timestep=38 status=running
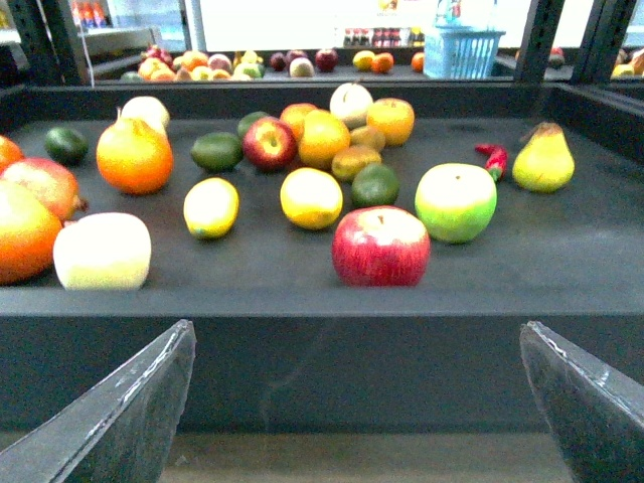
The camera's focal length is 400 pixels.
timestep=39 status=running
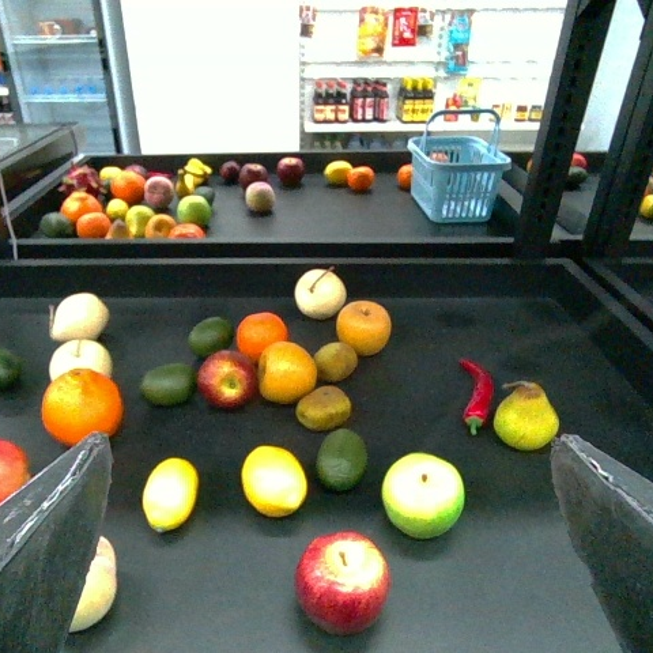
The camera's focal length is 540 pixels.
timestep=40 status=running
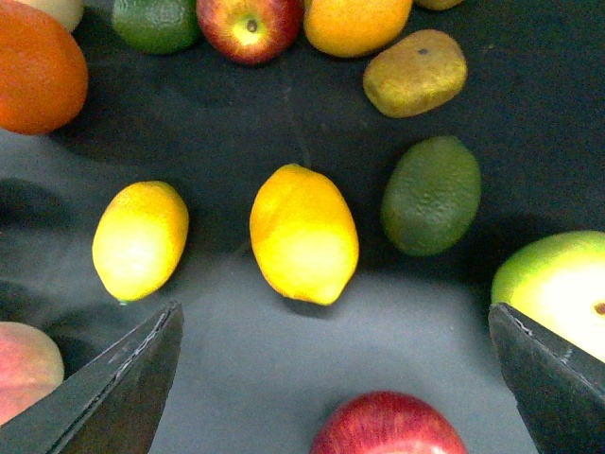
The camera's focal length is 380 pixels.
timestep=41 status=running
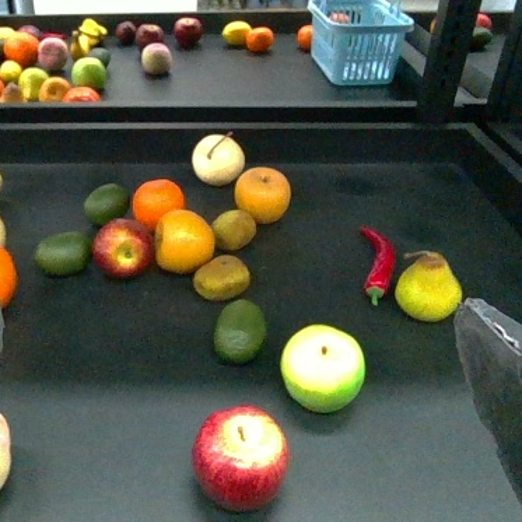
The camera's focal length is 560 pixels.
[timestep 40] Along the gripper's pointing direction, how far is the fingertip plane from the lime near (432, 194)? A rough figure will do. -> 12 cm
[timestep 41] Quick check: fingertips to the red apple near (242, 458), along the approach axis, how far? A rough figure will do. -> 21 cm
